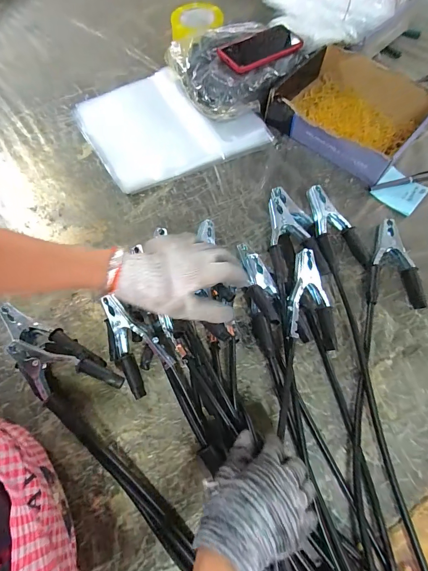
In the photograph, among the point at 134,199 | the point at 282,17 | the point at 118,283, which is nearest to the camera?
the point at 118,283

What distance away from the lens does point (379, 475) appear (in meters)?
0.44

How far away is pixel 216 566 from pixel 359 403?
28.3 cm

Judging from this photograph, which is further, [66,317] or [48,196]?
[48,196]

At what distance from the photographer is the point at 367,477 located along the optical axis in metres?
0.44

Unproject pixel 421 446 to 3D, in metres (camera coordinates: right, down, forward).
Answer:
(0.268, 0.208, 0.451)

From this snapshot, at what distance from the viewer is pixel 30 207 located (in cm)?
56.0

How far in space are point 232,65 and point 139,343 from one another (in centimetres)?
53.1

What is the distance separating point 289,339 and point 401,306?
7.72 inches

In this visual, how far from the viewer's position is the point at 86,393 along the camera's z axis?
457mm

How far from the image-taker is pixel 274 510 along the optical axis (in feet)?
0.99

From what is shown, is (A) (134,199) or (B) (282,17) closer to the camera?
(A) (134,199)

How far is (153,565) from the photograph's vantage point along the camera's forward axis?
1.285 ft

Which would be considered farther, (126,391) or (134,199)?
(134,199)

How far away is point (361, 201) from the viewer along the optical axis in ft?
1.89

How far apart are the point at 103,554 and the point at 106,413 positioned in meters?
0.15

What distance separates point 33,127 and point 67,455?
2.036 ft

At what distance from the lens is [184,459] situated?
431 millimetres

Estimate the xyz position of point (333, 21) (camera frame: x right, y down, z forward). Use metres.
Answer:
(0.248, -0.555, 0.662)

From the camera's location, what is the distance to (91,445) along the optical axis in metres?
0.41

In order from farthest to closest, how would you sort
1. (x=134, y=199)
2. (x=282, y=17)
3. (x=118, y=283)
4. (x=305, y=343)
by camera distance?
(x=282, y=17), (x=134, y=199), (x=305, y=343), (x=118, y=283)

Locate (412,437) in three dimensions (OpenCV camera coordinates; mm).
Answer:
(260, 199, 454)

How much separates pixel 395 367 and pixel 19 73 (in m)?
0.95
